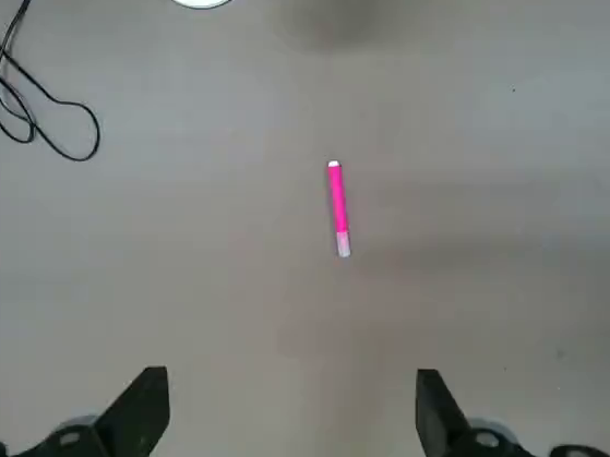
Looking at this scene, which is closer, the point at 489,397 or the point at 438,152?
the point at 438,152

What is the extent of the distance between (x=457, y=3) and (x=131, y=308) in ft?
2.011

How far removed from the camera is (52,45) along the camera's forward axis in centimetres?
56.2

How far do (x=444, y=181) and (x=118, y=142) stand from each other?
449mm

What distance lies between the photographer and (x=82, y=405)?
657 millimetres

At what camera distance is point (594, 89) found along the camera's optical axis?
55.6 centimetres

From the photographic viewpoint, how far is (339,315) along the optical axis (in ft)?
2.037

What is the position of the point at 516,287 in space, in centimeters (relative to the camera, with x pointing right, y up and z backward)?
(31.1, -8.7, -60.8)

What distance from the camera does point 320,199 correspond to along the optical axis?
23.23 inches

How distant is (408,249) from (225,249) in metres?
0.261

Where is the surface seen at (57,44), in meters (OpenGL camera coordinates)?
(-0.322, 0.240, -0.561)

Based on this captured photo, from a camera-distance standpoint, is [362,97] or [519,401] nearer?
[362,97]

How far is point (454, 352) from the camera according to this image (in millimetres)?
628

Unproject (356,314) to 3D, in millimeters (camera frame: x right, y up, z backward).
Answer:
(76, -127, -620)

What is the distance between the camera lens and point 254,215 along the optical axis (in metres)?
0.596

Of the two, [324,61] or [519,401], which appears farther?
[519,401]

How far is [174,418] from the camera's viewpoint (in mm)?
658

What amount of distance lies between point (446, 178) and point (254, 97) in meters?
0.283

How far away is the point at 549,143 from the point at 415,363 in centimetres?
36.9

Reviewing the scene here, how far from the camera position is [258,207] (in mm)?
594

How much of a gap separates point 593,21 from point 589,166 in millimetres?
187
